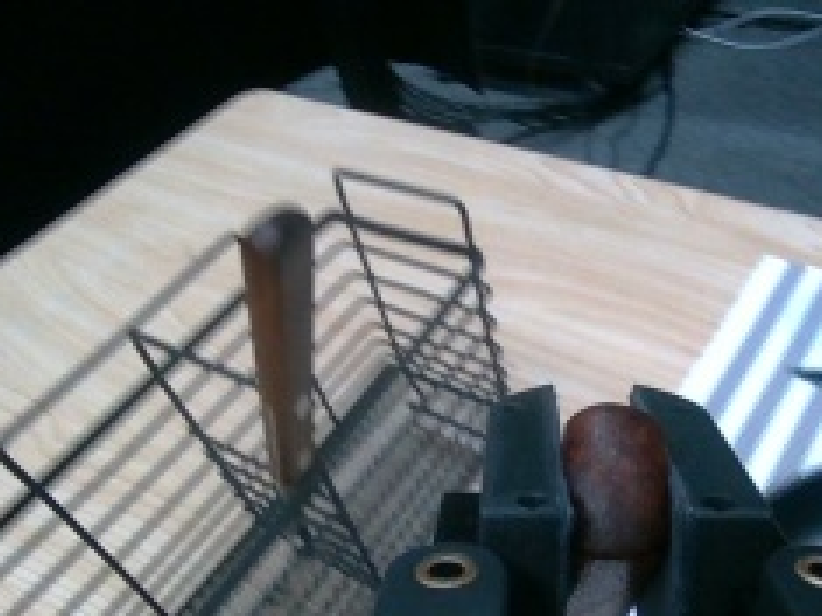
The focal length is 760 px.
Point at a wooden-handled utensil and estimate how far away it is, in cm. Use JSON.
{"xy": [278, 239], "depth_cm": 16.0}
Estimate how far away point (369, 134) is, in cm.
60.6
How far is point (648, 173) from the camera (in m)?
1.540
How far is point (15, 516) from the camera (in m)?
0.242
